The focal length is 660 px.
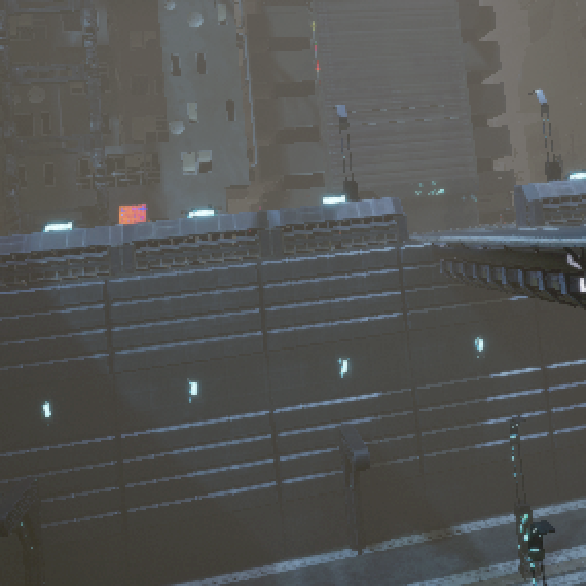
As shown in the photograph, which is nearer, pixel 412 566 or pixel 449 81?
pixel 412 566

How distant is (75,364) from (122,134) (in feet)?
64.4

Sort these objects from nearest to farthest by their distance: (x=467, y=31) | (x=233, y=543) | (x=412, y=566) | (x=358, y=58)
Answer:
1. (x=412, y=566)
2. (x=233, y=543)
3. (x=358, y=58)
4. (x=467, y=31)

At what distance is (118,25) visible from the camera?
4270 cm

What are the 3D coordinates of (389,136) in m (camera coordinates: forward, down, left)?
(38.84, -9.62, -5.91)

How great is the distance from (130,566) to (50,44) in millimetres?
27813

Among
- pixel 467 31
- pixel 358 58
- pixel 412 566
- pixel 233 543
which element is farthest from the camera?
pixel 467 31

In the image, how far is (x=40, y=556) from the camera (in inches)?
1096

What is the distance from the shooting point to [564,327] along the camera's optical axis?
2939cm

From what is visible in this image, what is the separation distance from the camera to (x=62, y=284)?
27657 mm

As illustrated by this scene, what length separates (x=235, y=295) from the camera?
1095 inches

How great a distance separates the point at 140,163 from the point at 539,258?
28257 millimetres

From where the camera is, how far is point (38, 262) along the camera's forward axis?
27534 mm

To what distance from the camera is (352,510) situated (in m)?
28.7

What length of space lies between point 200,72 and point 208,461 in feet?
74.7

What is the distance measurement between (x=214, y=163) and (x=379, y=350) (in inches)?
675

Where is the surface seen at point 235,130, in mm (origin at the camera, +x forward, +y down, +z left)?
(39545, -10019, 3465)

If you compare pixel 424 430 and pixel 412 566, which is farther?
pixel 424 430

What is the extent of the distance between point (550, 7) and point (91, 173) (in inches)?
1980

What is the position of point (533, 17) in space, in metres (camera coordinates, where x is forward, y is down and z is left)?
(66.53, -30.50, -26.66)

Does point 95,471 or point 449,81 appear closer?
point 95,471

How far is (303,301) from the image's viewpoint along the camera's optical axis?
28.3 metres

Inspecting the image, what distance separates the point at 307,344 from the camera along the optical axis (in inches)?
1112
